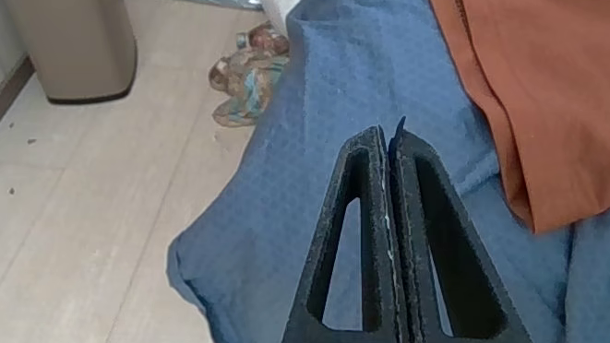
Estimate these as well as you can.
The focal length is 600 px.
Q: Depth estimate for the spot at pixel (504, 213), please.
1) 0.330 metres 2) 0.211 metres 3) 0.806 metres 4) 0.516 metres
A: 1
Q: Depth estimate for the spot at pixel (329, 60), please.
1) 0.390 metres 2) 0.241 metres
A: 1
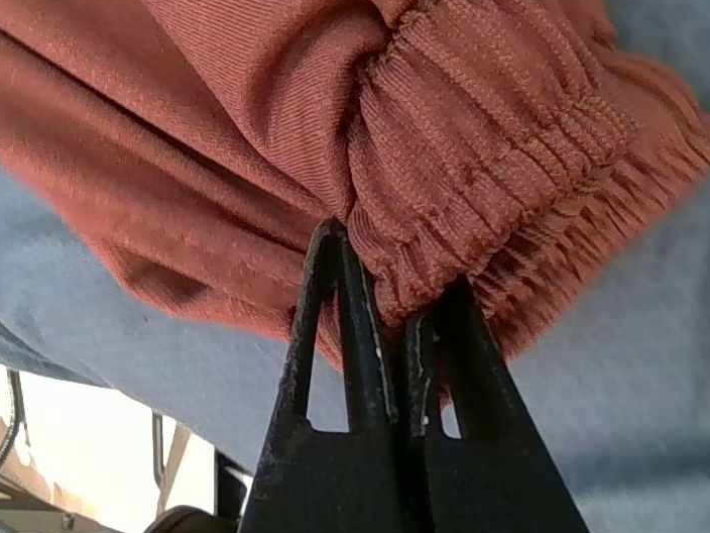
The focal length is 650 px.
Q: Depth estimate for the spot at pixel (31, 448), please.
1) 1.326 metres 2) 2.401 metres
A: 1
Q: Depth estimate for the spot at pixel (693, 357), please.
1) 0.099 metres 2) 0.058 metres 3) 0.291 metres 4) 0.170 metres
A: 4
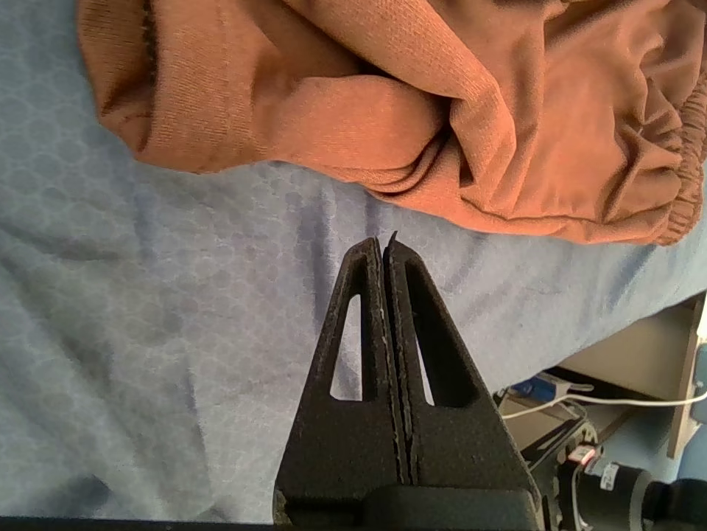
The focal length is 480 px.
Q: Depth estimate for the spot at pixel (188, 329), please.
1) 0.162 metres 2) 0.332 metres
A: 1
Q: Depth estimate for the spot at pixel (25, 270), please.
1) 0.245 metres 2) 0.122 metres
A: 2
